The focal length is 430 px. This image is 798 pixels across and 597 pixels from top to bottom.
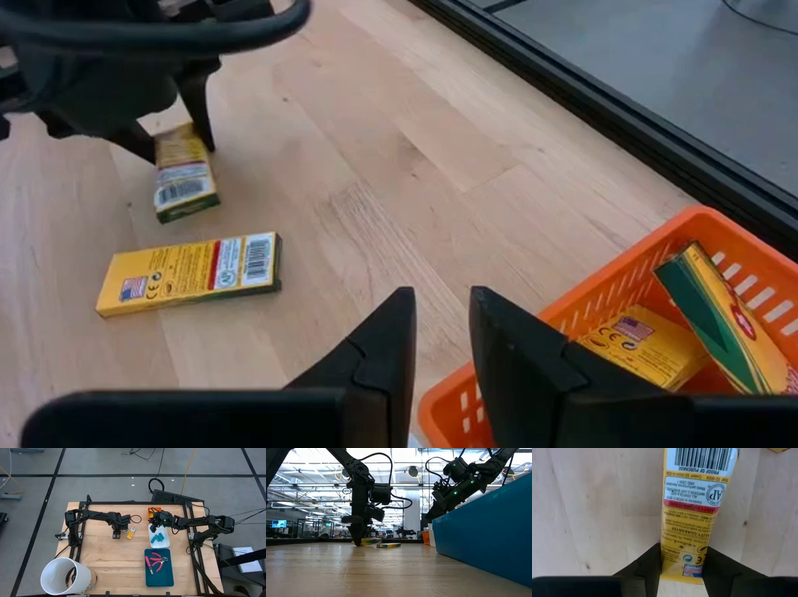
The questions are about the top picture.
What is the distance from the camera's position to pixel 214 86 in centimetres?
36.2

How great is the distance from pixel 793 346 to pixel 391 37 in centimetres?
35.4

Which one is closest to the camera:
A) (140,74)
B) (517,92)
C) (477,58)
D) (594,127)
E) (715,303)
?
(715,303)

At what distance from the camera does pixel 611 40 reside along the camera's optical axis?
1906 mm

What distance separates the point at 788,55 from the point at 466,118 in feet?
7.17

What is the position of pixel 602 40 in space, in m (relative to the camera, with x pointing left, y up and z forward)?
(-0.913, 0.826, 1.912)

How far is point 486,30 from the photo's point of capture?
1.183 ft

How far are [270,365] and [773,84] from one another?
2171 mm

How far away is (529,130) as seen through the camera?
0.30 meters

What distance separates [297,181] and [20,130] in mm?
248

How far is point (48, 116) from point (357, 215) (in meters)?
0.17

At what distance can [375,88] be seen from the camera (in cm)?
34.6

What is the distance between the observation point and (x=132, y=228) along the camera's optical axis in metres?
0.27

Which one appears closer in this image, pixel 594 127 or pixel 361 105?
pixel 594 127

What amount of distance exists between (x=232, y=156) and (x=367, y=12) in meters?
0.22

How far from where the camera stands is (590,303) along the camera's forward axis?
16.9 cm

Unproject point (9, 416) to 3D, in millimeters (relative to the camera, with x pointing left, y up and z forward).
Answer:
(188, -92, 202)

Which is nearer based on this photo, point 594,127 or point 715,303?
point 715,303

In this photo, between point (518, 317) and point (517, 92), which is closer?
point (518, 317)

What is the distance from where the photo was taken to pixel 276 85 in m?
0.36

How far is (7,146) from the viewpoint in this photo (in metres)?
0.33

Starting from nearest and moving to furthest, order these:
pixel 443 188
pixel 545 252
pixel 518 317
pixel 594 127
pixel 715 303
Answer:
pixel 518 317 < pixel 715 303 < pixel 545 252 < pixel 443 188 < pixel 594 127

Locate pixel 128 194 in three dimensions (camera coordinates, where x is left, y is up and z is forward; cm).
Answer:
(18.5, 2.0, 29.0)
